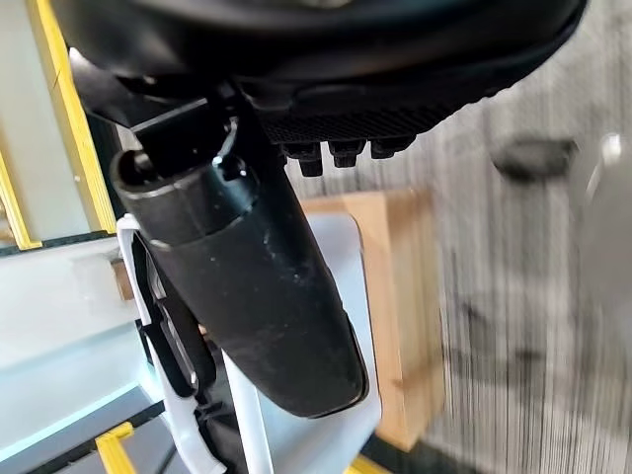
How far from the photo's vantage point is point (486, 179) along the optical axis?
57.7 cm

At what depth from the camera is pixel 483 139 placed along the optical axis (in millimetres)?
568

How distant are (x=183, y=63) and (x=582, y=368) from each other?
0.745 metres

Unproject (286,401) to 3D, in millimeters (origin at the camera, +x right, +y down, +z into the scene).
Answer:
(-7, 43, 84)

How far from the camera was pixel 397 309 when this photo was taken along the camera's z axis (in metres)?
0.571

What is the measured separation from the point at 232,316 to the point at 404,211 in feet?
1.802

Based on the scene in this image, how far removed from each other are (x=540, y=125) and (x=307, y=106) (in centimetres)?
62.0

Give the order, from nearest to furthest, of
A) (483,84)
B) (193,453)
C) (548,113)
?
1. (483,84)
2. (548,113)
3. (193,453)

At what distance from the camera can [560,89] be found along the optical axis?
0.480 metres

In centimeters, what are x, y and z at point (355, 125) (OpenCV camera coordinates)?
(1.0, -2.7, 6.7)

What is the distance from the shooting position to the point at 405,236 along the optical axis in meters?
0.579

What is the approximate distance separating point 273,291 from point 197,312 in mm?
19

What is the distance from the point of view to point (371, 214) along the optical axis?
553mm

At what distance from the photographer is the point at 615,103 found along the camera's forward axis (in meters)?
0.438

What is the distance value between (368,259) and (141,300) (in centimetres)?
43.8

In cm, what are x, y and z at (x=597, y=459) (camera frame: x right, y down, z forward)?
(53.2, 39.6, 53.8)

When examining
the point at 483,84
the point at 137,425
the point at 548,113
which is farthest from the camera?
the point at 137,425

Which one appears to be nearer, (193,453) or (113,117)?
(113,117)

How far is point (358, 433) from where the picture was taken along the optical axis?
564 mm

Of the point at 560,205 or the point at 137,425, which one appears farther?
the point at 137,425

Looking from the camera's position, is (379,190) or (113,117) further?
(379,190)

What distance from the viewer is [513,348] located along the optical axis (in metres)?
0.604
